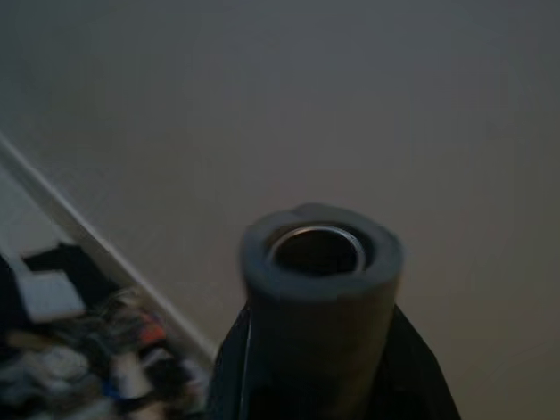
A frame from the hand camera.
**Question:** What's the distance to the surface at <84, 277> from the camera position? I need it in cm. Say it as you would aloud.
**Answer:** Eighty-two centimetres

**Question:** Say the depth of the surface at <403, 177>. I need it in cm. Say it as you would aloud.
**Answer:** Forty-four centimetres

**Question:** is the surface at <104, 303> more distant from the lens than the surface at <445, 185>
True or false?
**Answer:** True

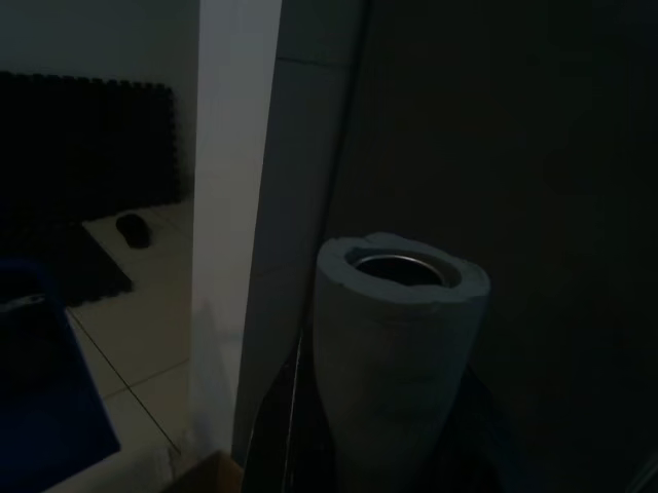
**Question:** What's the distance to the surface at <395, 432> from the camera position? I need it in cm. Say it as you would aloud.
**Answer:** Six centimetres

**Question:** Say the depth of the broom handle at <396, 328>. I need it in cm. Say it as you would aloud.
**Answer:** Six centimetres

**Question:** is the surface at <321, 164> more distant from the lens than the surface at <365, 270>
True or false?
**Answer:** True

